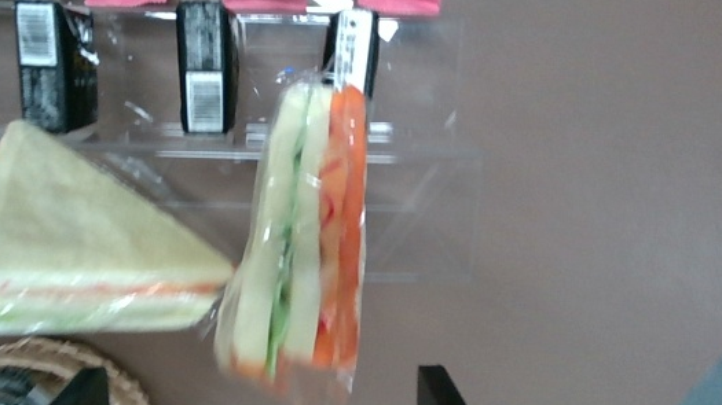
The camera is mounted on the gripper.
| distance camera to the black snack pack at [55, 35] | 28.9 cm |
| object width the black snack pack at [55, 35] | 4.6 cm |
| length estimate for the black snack pack at [55, 35] | 7.2 cm |
